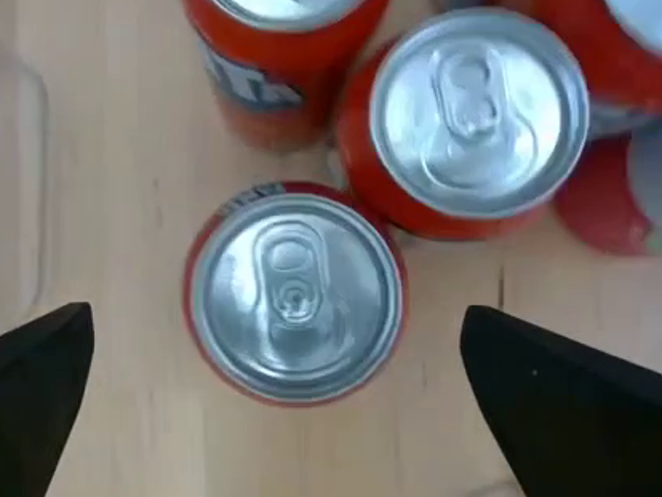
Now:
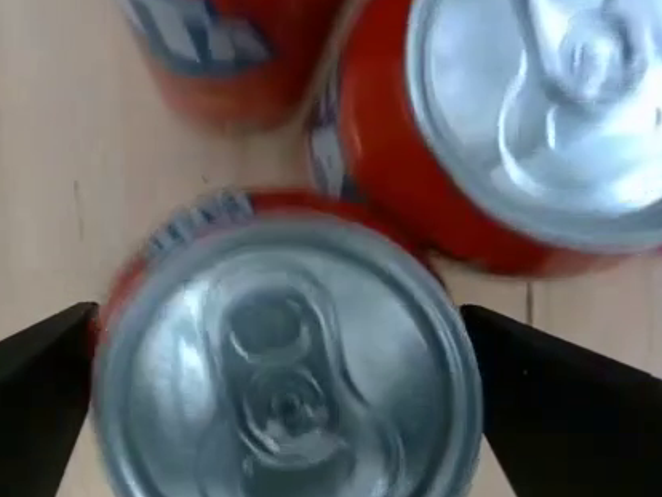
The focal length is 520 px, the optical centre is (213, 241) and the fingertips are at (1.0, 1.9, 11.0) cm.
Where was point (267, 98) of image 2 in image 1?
[300, 124]
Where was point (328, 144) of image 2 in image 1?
[335, 160]
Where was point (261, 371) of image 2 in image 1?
[283, 278]
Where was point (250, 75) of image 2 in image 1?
[289, 111]
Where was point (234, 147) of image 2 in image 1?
[276, 159]
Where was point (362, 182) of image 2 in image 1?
[350, 181]
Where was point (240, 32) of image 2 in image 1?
[282, 87]
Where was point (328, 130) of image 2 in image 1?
[334, 151]
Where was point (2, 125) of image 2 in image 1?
[105, 136]
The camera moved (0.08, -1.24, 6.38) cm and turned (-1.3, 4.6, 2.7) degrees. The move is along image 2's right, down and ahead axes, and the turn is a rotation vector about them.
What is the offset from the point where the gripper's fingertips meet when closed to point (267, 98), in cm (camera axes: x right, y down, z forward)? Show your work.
Same point in image 1: (300, 124)
Lens distortion: small, but there's too little parallax to triangulate reliably
Estimated depth ≈ 15.1 cm
Right of the camera = (x - centre x) × depth / focal length = (267 - 213) × 15.1 / 520 = 1.6 cm
Down from the camera = (y - centre y) × depth / focal length = (98 - 241) × 15.1 / 520 = -4.2 cm
Offset = (right, down, depth) - fingertips = (1.6, -4.2, 15.1) - (1.0, 1.9, 11.0) = (0.6, -6.1, 4.1) cm
Between the fingers? no
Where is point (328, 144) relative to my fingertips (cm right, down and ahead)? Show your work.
Same point in image 1: (335, 160)
Lens distortion: small
Corrected for the turn = (335, 160) rotated by (1.3, -4.6, -2.7) degrees = (288, 145)
Shift in x = 288 - 328 = -40 px
Pixels from centre = 288 - 213 = 75 px
Depth = (focal length × move right - pixels from centre × move ahead) / shift = (520 × 0.08 - 75 × 6.38) / (-40) = (41.6 - 478.5) / (-40) = -436.9 / (-40) = 10.9 cm
Right of the camera = (x - centre x) × depth / focal length = (328 - 213) × 10.9 / 520 = 2.4 cm
Down from the camera = (y - centre y) × depth / focal length = (144 - 241) × 10.9 / 520 = -2.0 cm
Offset = (right, down, depth) - fingertips = (2.4, -2.0, 10.9) - (1.0, 1.9, 11.0) = (1.4, -3.9, -0.1) cm
Between the fingers? no
